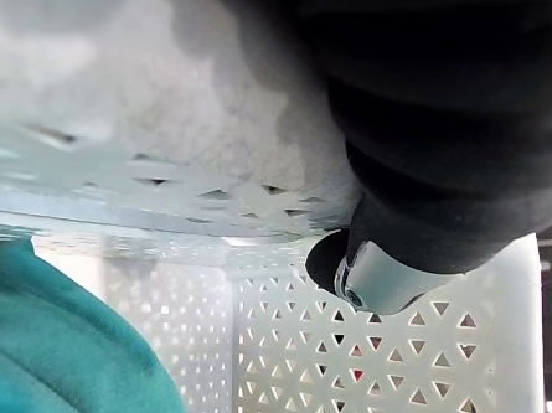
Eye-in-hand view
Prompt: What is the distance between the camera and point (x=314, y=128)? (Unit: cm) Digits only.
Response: 6.9

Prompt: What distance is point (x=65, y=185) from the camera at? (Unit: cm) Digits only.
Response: 7.1

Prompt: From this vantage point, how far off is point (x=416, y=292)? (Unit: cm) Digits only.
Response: 9.0

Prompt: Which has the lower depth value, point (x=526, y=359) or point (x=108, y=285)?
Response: point (x=526, y=359)

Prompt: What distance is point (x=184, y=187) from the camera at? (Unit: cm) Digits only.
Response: 7.7

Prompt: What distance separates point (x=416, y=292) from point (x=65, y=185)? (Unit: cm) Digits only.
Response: 8.0

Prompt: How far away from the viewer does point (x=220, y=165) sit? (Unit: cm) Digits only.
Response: 7.0

